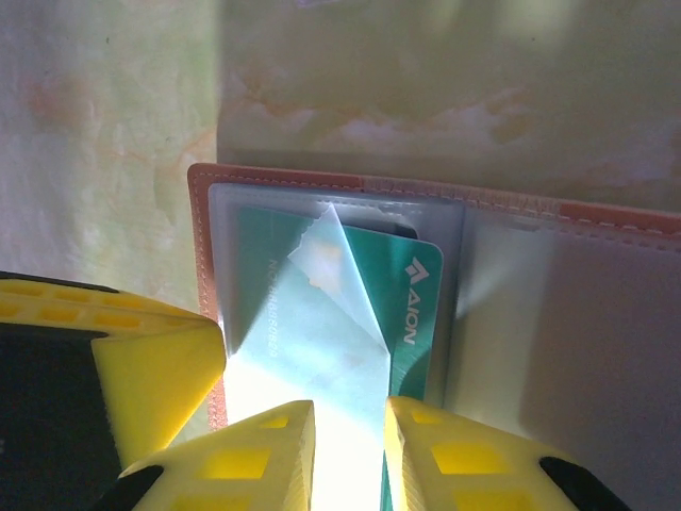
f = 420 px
Before approaching the teal credit card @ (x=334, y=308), the arm must first move 0.004 m to the left and 0.021 m up.
The axial distance from the jaws to the teal credit card is 0.013 m.
